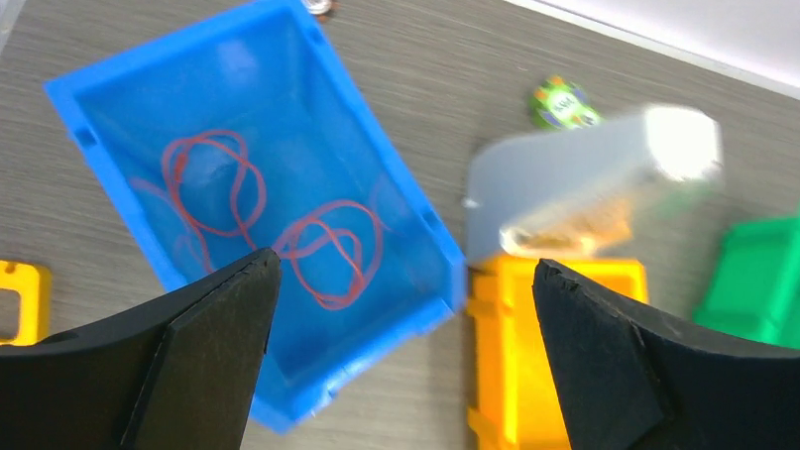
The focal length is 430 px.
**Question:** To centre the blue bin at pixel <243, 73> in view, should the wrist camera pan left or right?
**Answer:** Left.

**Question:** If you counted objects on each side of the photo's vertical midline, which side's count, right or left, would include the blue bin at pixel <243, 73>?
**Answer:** Left.

